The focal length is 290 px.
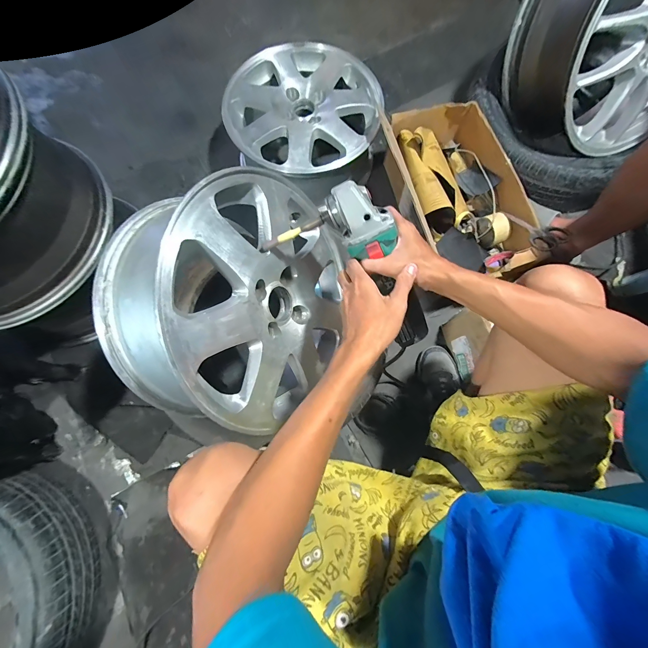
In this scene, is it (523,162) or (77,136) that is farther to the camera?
(77,136)

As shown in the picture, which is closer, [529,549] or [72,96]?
[529,549]

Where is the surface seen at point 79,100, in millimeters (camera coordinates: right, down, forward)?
(-835, -764, 1005)

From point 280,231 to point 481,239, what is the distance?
0.604 metres

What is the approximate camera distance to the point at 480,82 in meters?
0.826

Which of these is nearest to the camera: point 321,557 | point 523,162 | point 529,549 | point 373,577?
point 529,549

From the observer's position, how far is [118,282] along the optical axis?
0.410 metres

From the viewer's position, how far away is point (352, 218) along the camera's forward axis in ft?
1.261

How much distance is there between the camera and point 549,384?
1.319 feet

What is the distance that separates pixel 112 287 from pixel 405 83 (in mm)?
1170

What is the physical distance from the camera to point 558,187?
2.581 ft

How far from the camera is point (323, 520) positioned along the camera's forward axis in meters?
0.334

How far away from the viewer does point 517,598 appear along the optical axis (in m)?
0.169

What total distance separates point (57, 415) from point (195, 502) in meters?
0.726

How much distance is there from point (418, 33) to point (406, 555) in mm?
1549

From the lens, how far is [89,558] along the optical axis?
637 millimetres

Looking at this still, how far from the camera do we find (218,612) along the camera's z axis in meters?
0.221

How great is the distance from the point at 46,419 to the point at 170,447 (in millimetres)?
264

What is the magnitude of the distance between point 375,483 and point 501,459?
18.7 cm

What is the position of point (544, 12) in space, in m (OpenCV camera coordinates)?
(0.491, -0.693, 0.654)

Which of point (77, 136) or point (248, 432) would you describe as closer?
point (248, 432)

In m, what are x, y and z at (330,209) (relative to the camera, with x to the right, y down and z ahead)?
(0.009, -0.154, 0.396)

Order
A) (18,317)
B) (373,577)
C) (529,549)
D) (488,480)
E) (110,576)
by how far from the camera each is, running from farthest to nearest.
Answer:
1. (110,576)
2. (18,317)
3. (488,480)
4. (373,577)
5. (529,549)
